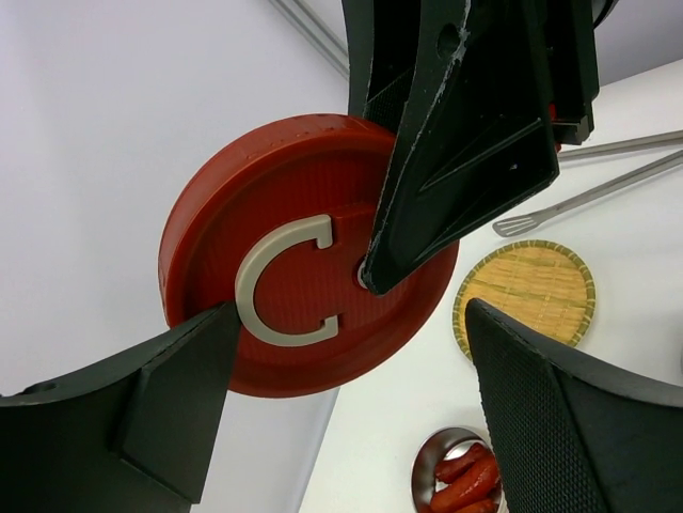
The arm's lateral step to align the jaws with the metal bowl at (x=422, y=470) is 8 cm to the right.
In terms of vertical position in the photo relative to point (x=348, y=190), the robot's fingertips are further down.
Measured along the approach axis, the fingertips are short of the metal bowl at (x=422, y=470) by 4 cm.
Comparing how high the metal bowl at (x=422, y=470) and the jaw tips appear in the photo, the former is lower.
